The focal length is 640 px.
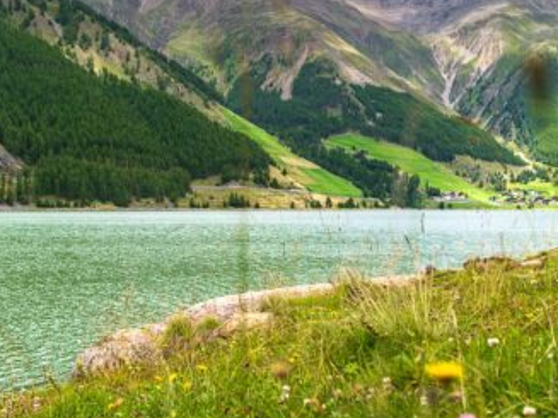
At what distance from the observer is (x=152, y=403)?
8.27 meters

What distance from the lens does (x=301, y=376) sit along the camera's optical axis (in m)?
7.76

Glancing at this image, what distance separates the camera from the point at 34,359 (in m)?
21.9

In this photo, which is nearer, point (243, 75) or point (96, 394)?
point (243, 75)

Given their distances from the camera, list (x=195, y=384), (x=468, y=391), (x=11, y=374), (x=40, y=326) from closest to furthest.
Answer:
(x=468, y=391) < (x=195, y=384) < (x=11, y=374) < (x=40, y=326)

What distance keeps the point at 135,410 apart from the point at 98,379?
18.3 ft

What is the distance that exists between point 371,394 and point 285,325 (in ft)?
26.2

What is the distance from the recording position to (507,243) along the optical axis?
3085 inches

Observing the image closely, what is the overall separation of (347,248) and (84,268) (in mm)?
25376

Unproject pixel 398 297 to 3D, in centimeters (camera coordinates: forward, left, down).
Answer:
(1029, -183, 136)

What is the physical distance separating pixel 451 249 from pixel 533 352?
2330 inches

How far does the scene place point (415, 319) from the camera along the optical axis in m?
8.06

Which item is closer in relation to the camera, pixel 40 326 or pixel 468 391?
pixel 468 391

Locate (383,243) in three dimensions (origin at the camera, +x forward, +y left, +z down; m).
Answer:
(61.55, -9.63, 3.10)

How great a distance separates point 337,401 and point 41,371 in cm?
1600

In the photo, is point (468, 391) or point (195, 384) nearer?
point (468, 391)

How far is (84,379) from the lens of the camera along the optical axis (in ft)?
48.3

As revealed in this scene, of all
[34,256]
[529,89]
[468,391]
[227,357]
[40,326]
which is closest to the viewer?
[529,89]

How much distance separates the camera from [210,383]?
324 inches

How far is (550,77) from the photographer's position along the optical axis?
11.6 ft

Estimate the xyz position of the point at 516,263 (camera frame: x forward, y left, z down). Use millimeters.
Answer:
(14952, -5270, 1186)

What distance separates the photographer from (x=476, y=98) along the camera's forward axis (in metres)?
10.6

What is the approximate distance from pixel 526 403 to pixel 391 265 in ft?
22.7
